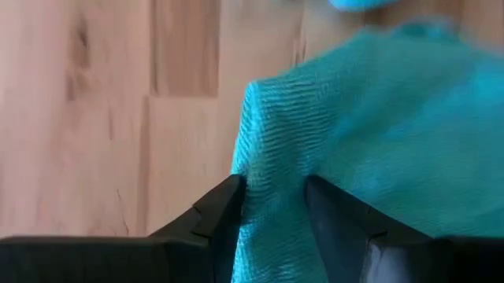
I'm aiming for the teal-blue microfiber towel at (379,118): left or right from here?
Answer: right
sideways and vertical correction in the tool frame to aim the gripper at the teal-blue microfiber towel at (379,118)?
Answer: right 5.2cm, up 2.4cm
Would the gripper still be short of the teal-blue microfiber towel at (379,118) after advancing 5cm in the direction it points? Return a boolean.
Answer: false
